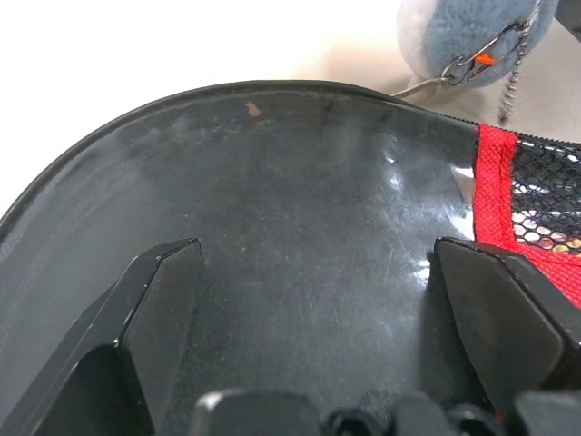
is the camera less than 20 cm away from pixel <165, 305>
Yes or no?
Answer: yes
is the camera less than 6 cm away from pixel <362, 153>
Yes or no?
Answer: no
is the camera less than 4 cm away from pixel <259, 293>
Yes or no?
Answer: no
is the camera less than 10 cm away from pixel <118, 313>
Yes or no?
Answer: yes
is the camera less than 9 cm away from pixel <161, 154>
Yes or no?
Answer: no
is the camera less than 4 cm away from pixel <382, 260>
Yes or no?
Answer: no
